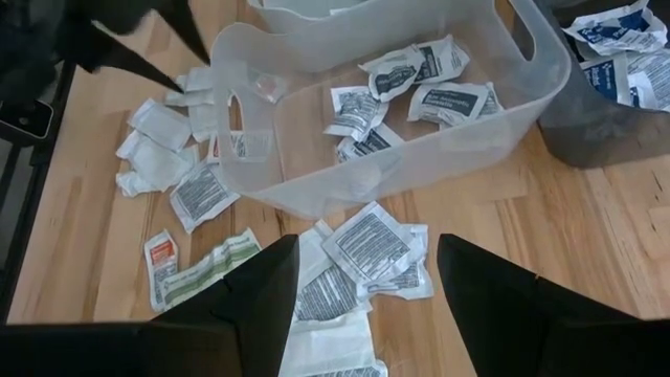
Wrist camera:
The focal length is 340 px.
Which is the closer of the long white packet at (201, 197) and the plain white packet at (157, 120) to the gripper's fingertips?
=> long white packet
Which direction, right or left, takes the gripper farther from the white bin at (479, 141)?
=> left
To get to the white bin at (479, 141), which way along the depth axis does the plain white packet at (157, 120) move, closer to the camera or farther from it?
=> closer
